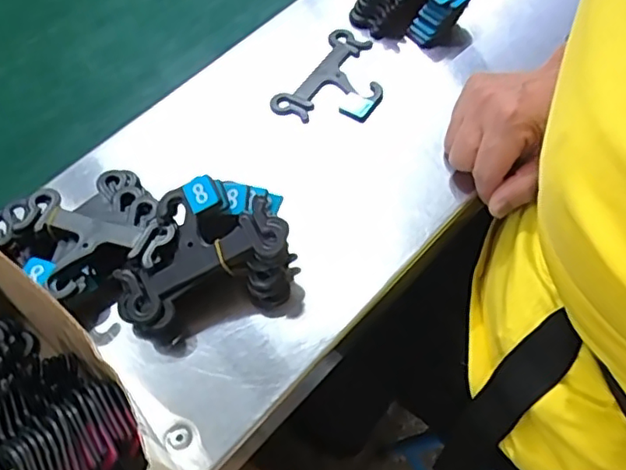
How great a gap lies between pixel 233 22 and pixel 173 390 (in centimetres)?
34.3

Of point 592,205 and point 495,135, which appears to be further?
point 495,135

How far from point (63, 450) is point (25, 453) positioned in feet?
0.054

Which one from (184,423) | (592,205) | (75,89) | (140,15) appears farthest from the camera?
(140,15)

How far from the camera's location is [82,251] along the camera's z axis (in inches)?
14.92

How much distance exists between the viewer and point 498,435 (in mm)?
411

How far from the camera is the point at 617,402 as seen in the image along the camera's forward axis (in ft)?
1.160

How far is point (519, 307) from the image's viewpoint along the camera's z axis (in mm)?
391

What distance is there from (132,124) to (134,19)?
0.507 ft

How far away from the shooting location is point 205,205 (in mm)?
382

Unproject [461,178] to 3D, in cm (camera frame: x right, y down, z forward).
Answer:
(10.5, -4.0, 42.9)

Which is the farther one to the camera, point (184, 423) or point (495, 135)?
point (495, 135)

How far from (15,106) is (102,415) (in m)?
0.338

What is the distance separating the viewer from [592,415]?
1.173ft

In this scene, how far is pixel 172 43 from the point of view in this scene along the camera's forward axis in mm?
550

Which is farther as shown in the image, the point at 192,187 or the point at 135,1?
the point at 135,1

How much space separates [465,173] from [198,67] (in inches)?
9.48

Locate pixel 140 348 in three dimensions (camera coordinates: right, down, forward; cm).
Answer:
(-10.7, 7.0, 37.6)

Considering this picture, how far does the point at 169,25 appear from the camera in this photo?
569mm

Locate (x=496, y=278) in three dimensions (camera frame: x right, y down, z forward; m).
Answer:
(0.127, 0.030, 0.420)

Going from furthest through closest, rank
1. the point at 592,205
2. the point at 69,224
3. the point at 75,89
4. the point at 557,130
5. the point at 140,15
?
the point at 140,15 > the point at 75,89 > the point at 69,224 > the point at 557,130 > the point at 592,205

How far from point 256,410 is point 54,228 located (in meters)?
0.175

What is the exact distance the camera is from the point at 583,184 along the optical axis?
0.235 metres
